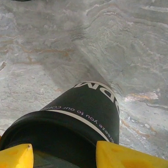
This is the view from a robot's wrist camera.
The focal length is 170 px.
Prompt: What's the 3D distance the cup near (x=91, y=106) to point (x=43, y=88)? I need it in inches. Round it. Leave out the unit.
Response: 4

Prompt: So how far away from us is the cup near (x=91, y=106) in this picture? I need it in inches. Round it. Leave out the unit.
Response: 5

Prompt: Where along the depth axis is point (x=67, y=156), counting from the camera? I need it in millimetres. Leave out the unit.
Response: 92

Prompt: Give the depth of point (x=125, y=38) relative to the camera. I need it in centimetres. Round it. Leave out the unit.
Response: 18

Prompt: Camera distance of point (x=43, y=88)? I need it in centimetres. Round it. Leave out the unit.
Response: 23

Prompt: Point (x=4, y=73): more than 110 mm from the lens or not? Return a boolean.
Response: true

